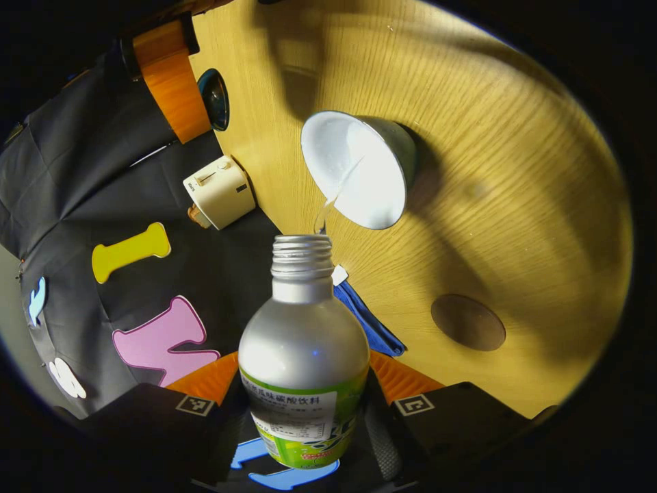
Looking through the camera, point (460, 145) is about 97 millimetres away.
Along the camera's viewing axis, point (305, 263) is 89 millimetres out.
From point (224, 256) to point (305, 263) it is 565 millimetres.
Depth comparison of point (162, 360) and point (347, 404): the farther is point (162, 360).
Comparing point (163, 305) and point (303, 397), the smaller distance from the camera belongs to point (303, 397).
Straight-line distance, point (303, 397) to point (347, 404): 25 millimetres.
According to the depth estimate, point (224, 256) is 575 millimetres from the camera.
